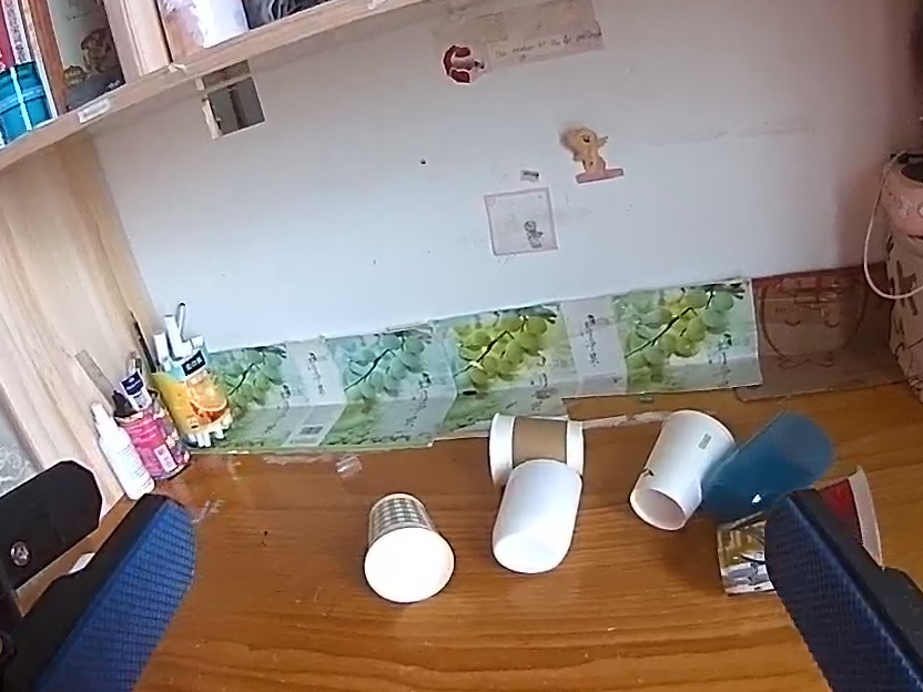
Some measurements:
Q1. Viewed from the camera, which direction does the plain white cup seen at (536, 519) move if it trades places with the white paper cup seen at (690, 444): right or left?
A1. right

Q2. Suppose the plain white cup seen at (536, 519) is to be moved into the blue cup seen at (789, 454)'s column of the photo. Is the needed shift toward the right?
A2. yes

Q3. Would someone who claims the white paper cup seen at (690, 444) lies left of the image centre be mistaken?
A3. yes

